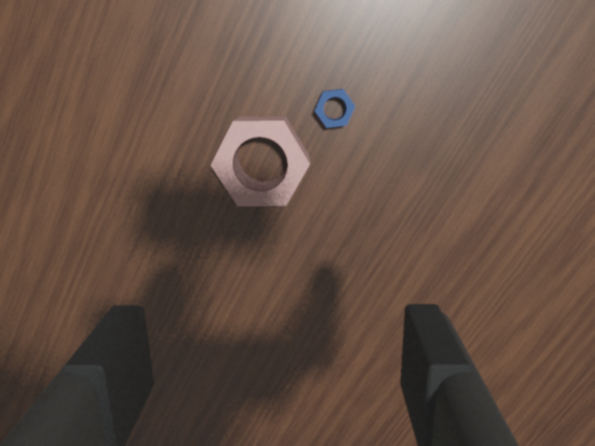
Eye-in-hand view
Can you tell how far the nut at (246, 184) is from the camera?

22.2 cm.

what depth is point (351, 154) at

23.2 cm.

the depth at point (99, 174)?

23.7 cm.

